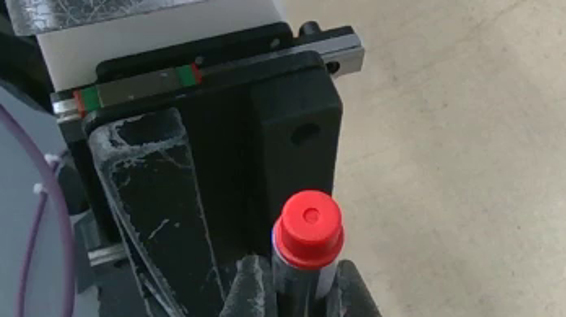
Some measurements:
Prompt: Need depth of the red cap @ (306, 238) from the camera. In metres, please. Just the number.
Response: 0.107

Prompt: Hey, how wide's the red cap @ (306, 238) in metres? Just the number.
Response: 0.010

